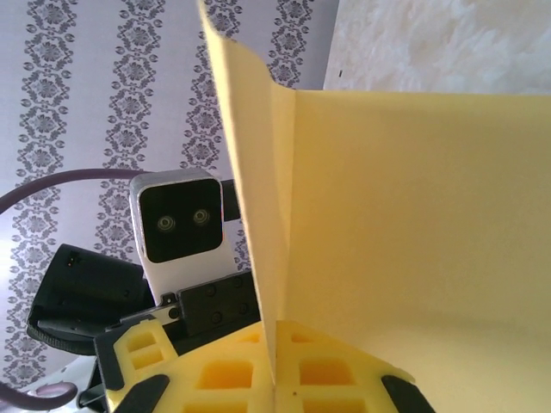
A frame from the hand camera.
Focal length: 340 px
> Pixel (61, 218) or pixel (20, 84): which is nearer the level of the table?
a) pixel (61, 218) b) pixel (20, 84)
a)
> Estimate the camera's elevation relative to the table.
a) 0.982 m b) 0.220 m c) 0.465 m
b)
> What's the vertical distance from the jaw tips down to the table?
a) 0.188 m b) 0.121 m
a)
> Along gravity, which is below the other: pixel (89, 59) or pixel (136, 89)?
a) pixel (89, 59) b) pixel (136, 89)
b)
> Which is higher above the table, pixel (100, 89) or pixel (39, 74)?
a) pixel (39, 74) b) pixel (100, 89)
a)
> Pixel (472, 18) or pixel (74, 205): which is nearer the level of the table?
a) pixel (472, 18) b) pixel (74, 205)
a)
